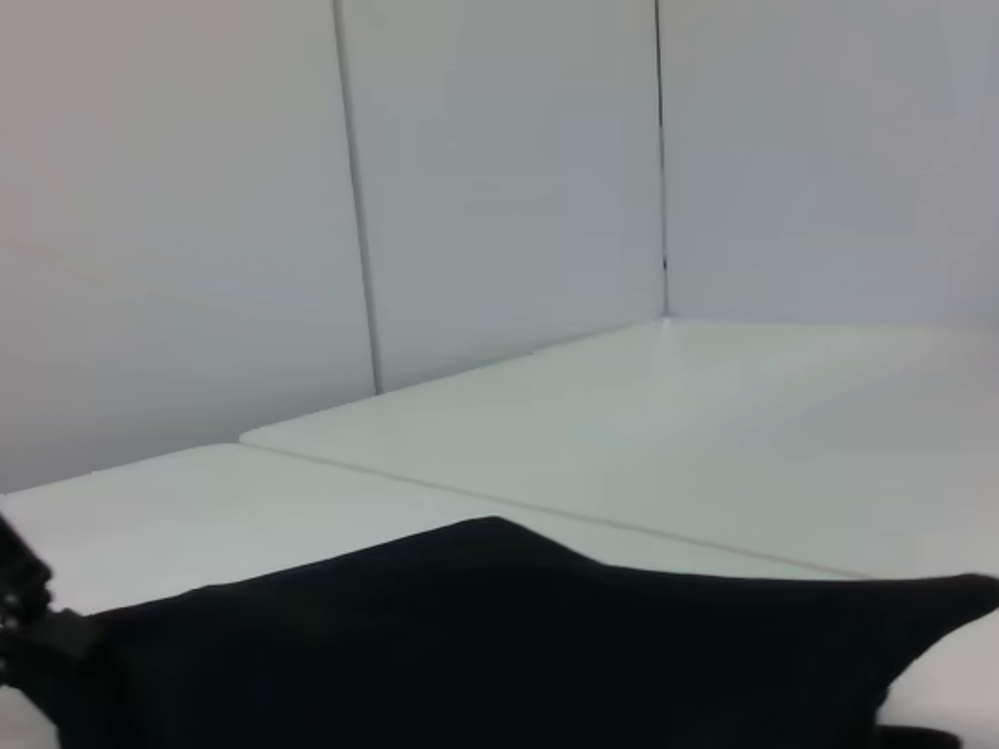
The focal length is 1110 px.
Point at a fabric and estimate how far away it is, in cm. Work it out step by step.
Location: (471, 700)
Endpoints: (34, 701), (882, 701)
Span in pixels = 882 - 34 = 848 px
Real span ≈ 31.8 cm
Depth = focal length × real span / span in pixels = 1110 × 31.8 / 848 = 41.6 cm
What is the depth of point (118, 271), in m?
0.907
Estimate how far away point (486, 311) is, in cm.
113.4
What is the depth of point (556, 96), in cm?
114.0
